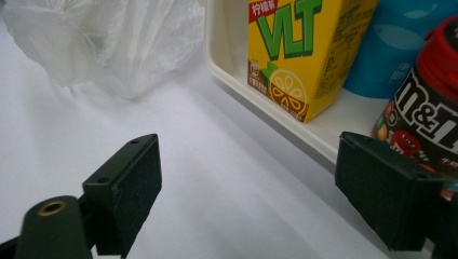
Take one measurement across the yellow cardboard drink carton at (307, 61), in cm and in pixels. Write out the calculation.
Physical size ≈ 7.2 cm
Edges: (248, 61), (352, 61)
Size in pixels = 352 - 248 = 104 px
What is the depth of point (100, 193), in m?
0.061
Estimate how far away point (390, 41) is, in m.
0.151
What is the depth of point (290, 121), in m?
0.174
